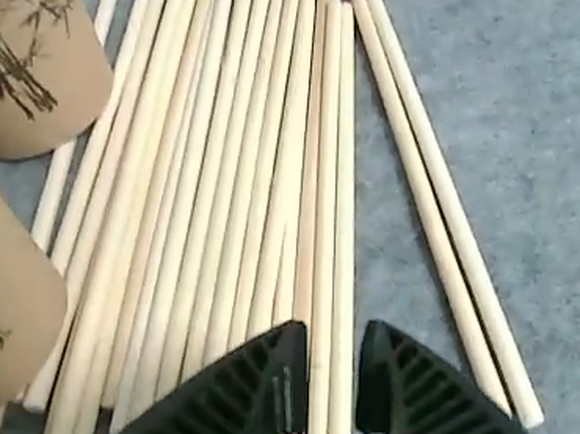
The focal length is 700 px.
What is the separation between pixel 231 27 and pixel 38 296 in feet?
0.41

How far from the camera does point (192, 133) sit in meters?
0.23

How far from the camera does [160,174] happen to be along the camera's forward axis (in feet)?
0.75

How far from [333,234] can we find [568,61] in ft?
0.36

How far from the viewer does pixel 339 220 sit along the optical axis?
0.699 feet

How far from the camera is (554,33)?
25.1cm

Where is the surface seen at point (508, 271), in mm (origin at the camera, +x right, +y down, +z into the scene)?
(63, 16, 199)

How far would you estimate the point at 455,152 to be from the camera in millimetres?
224

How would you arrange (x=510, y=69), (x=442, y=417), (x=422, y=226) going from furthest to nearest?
(x=510, y=69) → (x=422, y=226) → (x=442, y=417)

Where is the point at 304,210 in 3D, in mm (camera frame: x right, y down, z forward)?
(5, -2, 217)

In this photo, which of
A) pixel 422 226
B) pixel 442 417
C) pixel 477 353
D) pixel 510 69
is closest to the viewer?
pixel 442 417

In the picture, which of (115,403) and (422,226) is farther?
(422,226)

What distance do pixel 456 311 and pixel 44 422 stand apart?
0.364 feet

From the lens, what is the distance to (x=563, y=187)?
214mm

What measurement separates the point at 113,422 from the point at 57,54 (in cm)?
10.7

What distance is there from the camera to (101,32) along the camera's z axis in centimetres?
26.5

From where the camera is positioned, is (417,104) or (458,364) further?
(417,104)

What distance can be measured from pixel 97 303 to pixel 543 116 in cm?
15.2

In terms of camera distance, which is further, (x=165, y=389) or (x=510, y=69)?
(x=510, y=69)

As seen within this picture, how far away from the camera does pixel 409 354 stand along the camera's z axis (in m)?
0.12

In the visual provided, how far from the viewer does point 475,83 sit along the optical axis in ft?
0.79

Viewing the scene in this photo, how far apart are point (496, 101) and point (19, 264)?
155mm

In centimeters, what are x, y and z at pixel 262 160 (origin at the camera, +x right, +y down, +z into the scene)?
(-0.9, -1.8, 22.7)
